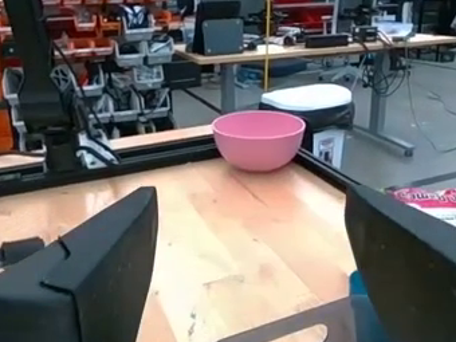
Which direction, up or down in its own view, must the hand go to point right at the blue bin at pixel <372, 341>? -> down
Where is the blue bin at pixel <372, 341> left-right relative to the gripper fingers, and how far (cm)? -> right: 10.4
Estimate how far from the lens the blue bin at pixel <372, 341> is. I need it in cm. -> 30.4
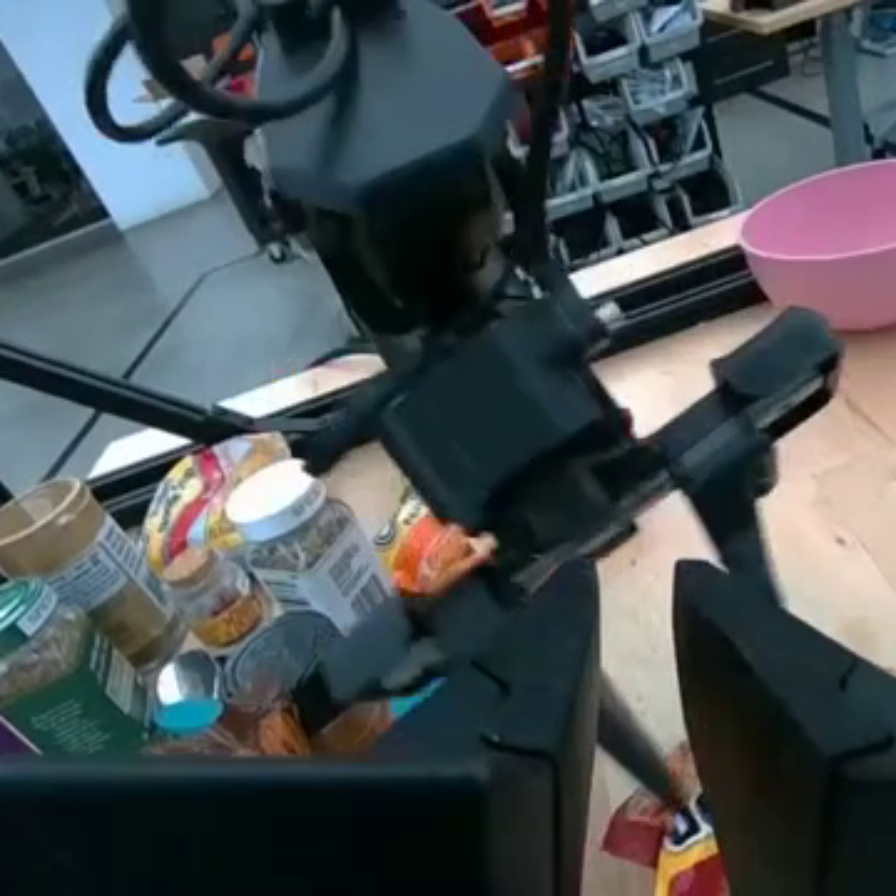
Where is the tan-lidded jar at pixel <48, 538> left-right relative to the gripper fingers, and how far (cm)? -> left: 27.5
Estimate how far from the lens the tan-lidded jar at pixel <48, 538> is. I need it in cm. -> 41.8
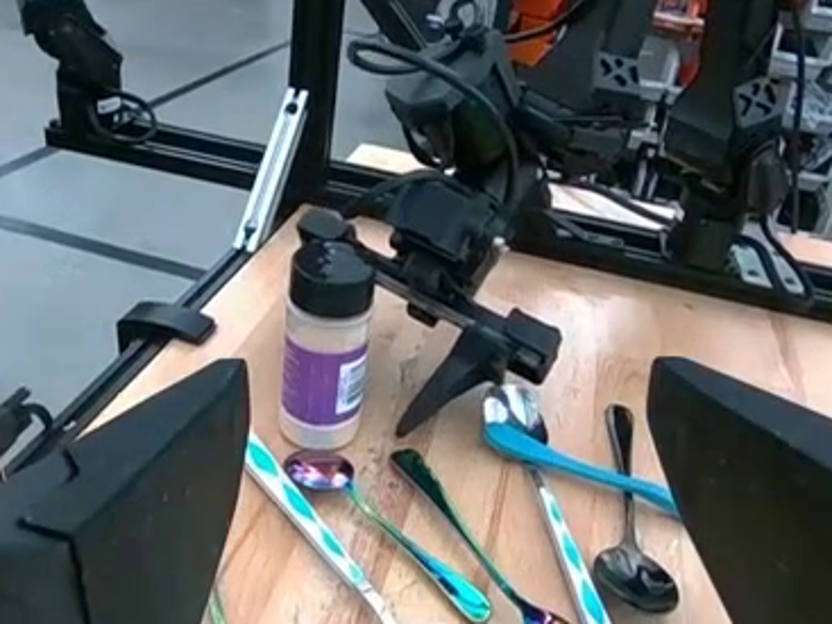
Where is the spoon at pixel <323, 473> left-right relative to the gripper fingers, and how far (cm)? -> left: 3.9
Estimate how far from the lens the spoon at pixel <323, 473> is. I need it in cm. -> 38.9
